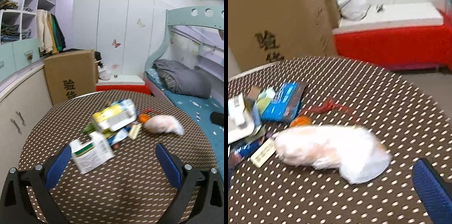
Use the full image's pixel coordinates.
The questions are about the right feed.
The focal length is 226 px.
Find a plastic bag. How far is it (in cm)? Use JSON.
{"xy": [331, 148], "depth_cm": 24.1}
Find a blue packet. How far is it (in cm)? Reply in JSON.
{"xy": [283, 101], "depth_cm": 35.0}
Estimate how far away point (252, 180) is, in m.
0.271
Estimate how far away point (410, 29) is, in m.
1.202
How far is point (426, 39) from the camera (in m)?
1.209
